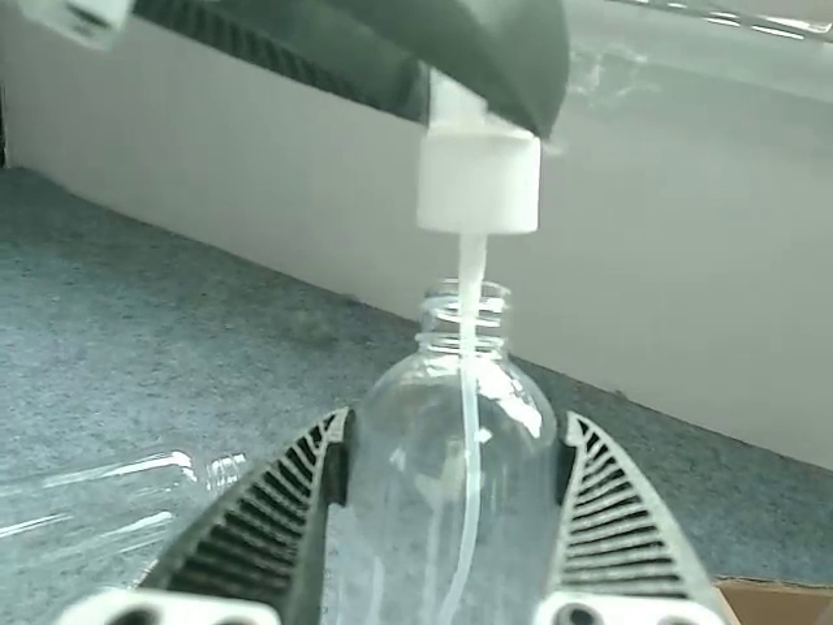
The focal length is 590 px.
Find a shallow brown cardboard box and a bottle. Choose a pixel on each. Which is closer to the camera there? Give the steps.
Shallow brown cardboard box: at (759, 602), depth ≈ 25.8 cm
Bottle: at (397, 565), depth ≈ 12.0 cm
Comparison: 12.0 < 25.8
Closer to the camera: bottle
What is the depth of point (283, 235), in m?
0.55
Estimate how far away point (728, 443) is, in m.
0.43
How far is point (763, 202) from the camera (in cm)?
38.3
